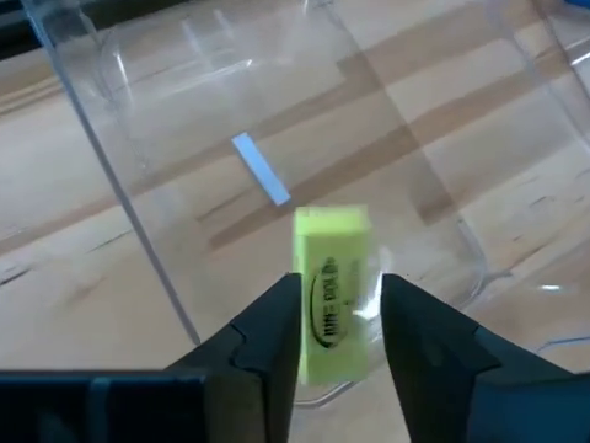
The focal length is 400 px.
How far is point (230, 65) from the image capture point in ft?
0.78

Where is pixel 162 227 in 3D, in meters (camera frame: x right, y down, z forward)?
(-0.068, 0.003, 0.209)

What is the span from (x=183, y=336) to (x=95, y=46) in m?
0.17

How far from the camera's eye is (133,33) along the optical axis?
23.1 cm

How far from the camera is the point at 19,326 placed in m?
0.19

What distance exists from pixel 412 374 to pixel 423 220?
0.534 feet

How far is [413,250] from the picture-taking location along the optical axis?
8.95 inches

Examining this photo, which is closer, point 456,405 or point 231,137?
point 456,405

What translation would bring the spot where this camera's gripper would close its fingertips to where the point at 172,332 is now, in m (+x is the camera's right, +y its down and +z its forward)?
(-0.075, 0.035, 0.088)

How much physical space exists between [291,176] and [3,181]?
14.5 cm

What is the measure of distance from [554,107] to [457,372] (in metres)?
0.28

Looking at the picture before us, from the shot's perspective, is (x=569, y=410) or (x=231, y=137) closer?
(x=569, y=410)

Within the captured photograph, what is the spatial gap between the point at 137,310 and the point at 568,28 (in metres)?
0.35

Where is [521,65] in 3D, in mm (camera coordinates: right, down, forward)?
(161, -110, 274)

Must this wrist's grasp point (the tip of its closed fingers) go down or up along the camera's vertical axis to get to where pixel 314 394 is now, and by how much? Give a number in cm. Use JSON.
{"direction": "down", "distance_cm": 6.7}

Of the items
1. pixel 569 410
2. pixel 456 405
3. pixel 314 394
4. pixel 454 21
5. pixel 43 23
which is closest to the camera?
pixel 569 410

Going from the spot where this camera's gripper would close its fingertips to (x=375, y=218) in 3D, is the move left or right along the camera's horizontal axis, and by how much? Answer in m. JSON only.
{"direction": "right", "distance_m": 0.032}

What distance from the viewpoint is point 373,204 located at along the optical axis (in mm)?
230

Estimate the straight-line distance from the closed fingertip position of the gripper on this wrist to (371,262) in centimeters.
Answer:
11.6

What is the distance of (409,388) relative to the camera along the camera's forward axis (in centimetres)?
8.3

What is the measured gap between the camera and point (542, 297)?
0.23 metres

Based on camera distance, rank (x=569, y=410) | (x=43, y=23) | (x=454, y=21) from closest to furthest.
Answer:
(x=569, y=410) < (x=43, y=23) < (x=454, y=21)

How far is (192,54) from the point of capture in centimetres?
23.4

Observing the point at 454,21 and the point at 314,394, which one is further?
the point at 454,21

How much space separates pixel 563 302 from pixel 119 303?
253mm

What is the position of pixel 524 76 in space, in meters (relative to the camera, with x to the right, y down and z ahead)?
(0.161, -0.102, 0.272)

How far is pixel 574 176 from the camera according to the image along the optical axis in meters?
0.26
